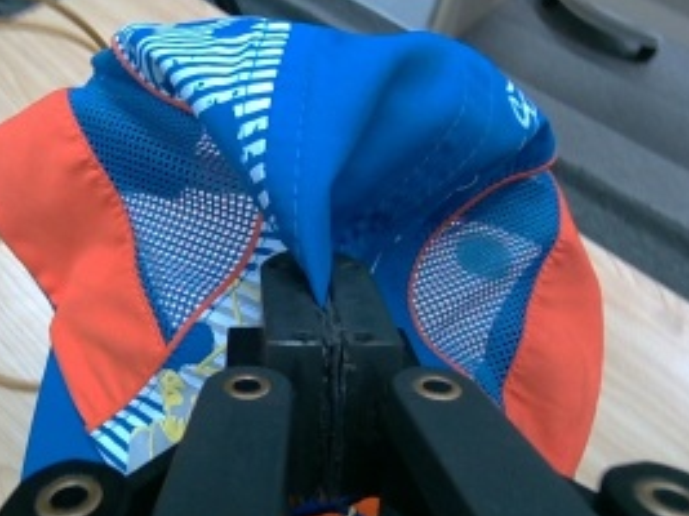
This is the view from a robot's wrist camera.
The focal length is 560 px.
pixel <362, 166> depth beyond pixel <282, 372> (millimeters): 38
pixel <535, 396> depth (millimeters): 144
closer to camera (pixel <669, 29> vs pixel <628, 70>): pixel <669, 29>
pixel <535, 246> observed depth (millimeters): 148
